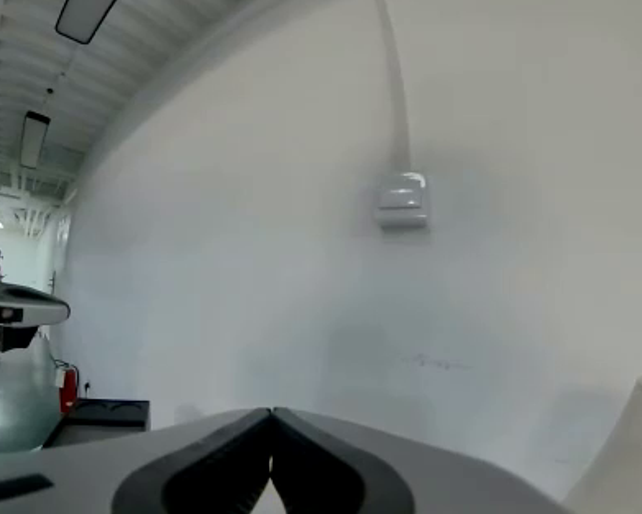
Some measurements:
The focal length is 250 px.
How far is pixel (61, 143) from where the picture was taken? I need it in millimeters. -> 1715
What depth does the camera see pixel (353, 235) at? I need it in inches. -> 19.3
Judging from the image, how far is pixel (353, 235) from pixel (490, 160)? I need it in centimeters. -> 28.5
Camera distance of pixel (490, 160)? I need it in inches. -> 15.8
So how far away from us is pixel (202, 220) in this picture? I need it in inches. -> 28.0
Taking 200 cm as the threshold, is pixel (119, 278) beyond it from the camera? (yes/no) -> No
